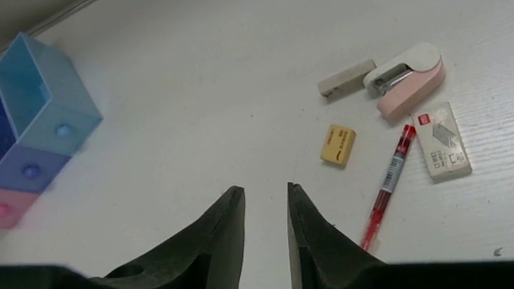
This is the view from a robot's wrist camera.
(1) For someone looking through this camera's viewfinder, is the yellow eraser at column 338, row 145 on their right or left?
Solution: right
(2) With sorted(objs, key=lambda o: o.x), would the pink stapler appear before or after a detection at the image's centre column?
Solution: after
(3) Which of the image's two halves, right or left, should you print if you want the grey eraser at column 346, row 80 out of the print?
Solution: left
